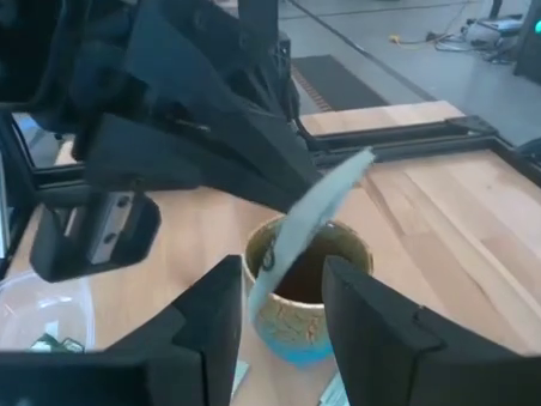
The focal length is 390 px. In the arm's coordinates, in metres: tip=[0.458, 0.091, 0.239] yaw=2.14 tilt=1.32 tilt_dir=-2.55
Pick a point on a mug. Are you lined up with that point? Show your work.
Mug: at (303, 288)
Spot straight below the gripper: below the image
Error right in the image ≈ 0.025 m
Error up in the image ≈ 0.168 m
Image right, in the arm's axes = (cos(yaw), sin(yaw)) = (cos(2.14), sin(2.14)) = (-0.539, 0.842)
Image up, in the arm's axes = (-sin(yaw), cos(yaw)) = (-0.842, -0.539)
Move = error right × image right + error up × image up = 0.025 × (-0.539, 0.842) + 0.168 × (-0.842, -0.539) = (-0.155, -0.070) m
New position = tip + move = (0.458, 0.091) + (-0.155, -0.070) = (0.303, 0.021) m
Length of the move = √((-0.155)² + (-0.070)²) = 0.170 m
Lined up (within 0.02 m)? 0.170 ≥ 0.02, so no
